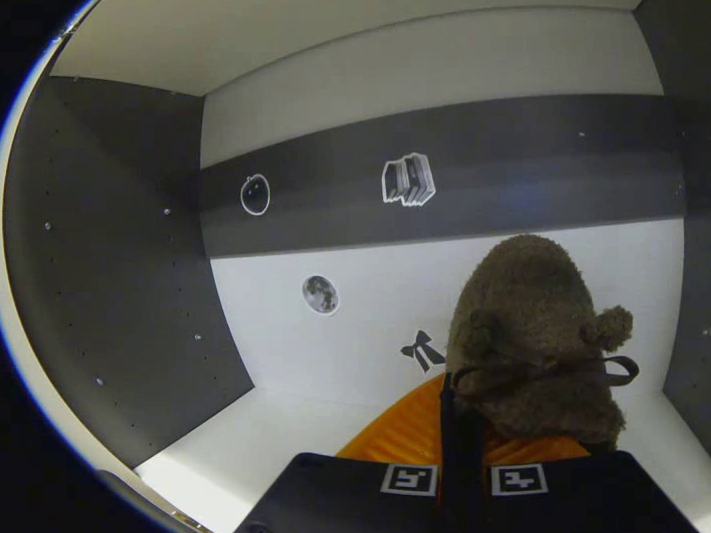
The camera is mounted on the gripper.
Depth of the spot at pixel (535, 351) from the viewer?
around 0.103 m

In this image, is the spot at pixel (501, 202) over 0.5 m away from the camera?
no

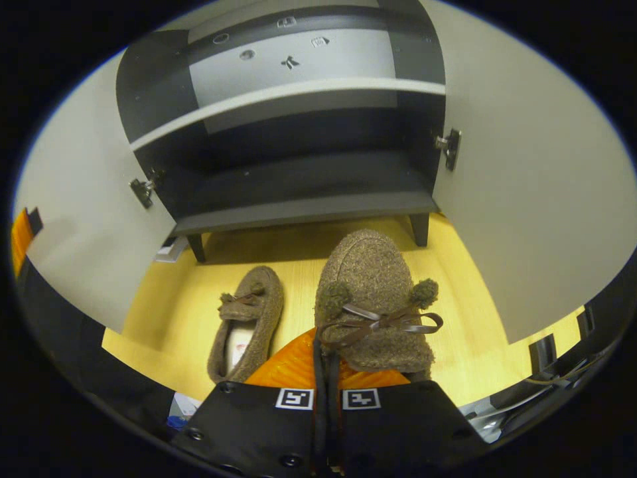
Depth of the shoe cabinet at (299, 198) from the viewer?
around 0.326 m

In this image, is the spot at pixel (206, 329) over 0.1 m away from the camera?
yes

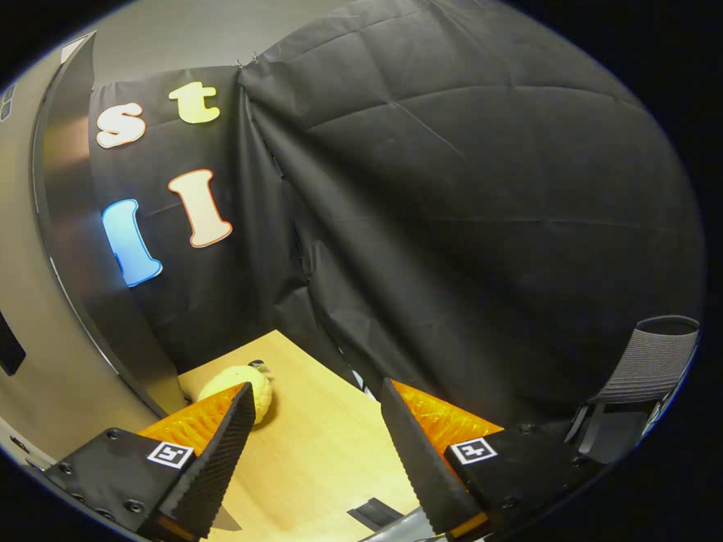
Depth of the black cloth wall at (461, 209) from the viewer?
around 0.562 m

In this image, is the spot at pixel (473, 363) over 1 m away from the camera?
no

